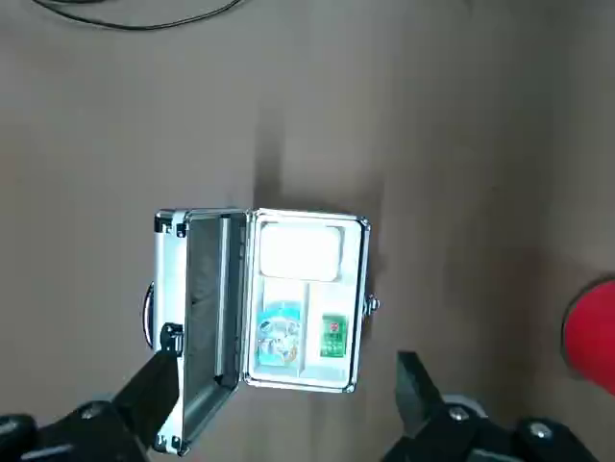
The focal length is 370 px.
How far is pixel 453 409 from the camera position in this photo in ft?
0.314

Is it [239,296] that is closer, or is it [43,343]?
[239,296]

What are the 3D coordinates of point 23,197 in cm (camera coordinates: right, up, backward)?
(-49.5, 6.7, -64.0)

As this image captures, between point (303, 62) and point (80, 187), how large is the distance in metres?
0.432

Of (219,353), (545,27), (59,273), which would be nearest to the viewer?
(219,353)

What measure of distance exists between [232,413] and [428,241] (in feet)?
1.497

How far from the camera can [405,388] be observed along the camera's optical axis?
12.5 centimetres

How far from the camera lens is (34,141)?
630 mm

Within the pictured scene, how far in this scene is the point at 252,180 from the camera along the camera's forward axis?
62.2cm

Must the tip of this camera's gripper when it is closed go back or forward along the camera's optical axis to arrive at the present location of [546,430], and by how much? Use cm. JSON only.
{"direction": "back", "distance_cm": 6.8}

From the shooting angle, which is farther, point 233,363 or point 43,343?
point 43,343

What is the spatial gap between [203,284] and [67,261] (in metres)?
0.357

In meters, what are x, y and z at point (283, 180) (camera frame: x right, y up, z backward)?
(-0.042, 0.093, -0.619)

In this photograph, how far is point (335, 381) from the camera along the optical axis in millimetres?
530

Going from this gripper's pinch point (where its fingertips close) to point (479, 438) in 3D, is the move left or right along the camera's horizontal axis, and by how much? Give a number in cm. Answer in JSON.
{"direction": "right", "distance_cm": 4.9}

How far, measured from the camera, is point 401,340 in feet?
2.090

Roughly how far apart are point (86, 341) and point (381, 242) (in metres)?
0.548

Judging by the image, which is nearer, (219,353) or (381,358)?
(219,353)

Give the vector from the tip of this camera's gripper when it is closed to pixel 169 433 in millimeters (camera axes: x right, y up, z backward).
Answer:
(-129, -143, -208)

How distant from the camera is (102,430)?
0.088 metres

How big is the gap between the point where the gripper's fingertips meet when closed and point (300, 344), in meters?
0.404

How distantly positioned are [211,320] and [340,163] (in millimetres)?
318

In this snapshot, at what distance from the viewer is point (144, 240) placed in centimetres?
63.8

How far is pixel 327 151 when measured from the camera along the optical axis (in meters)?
0.612

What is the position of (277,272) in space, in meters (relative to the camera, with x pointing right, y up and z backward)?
(-0.044, -0.051, -0.521)

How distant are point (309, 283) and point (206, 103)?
0.342m

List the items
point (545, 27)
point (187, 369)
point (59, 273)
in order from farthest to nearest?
point (59, 273) > point (545, 27) > point (187, 369)
